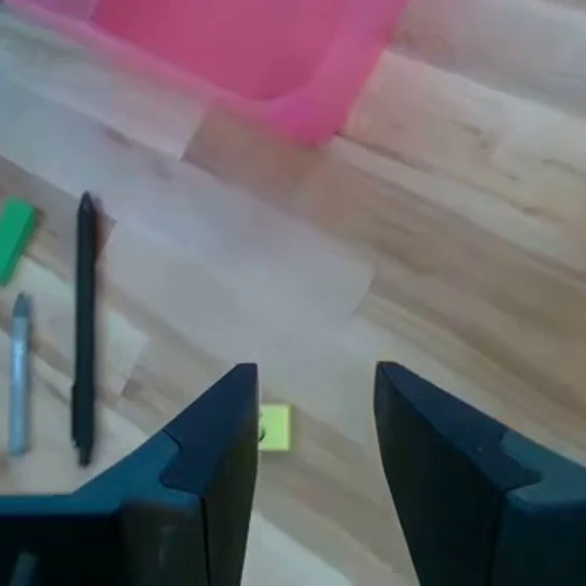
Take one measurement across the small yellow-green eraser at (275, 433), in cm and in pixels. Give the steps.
True span ≈ 2.2 cm
Opposite edges: (275, 404), (275, 451)
Span in the image = 451 − 404 = 47 px
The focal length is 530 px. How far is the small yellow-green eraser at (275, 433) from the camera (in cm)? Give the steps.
Depth = focal length × true span / span in the image = 530 × 2.2 / 47 = 24.8 cm
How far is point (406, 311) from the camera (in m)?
0.238
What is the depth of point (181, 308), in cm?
27.1
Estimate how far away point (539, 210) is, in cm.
22.6
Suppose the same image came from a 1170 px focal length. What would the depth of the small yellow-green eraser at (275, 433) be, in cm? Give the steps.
Depth = focal length × true span / span in the image = 1170 × 2.2 / 47 = 54.8 cm
